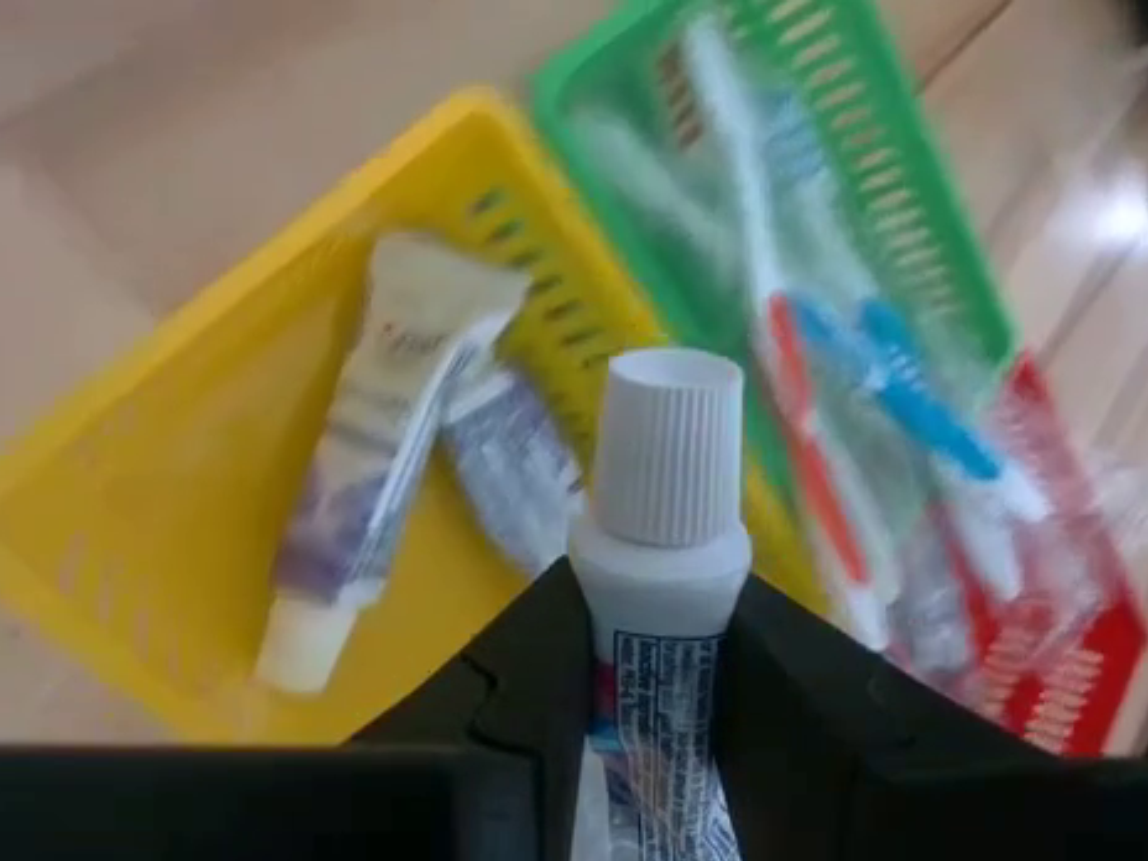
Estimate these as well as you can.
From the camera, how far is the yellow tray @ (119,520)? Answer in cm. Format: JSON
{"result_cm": 16.2}
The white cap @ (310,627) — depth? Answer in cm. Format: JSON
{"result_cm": 16.7}
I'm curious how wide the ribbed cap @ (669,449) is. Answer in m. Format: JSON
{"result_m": 0.016}
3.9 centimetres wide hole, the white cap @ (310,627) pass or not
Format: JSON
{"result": true}
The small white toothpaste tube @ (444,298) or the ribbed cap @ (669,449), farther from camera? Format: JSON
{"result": "small white toothpaste tube"}
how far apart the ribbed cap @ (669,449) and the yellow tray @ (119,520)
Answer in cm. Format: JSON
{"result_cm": 12.8}
